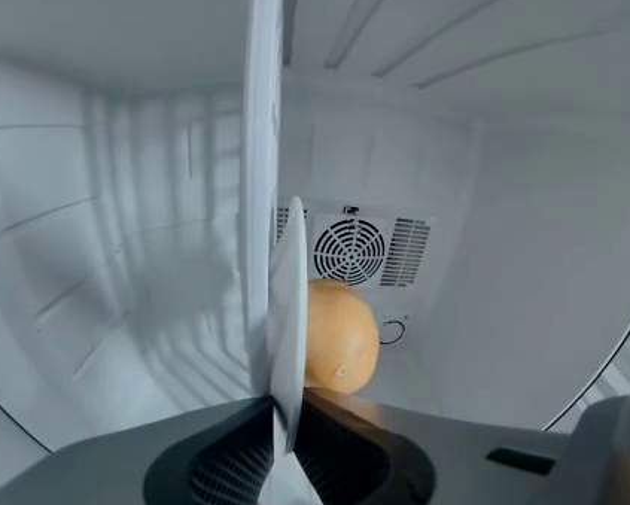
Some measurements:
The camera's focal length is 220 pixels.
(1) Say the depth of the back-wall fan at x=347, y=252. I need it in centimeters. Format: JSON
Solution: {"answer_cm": 25}
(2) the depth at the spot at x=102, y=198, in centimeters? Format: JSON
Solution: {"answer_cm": 15}
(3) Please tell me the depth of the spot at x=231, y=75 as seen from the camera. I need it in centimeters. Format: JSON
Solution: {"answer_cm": 16}
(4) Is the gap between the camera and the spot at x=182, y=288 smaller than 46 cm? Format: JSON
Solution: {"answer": true}
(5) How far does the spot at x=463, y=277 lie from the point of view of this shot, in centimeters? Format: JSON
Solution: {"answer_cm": 24}
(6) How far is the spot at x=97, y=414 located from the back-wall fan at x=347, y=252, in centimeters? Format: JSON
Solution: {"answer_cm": 31}
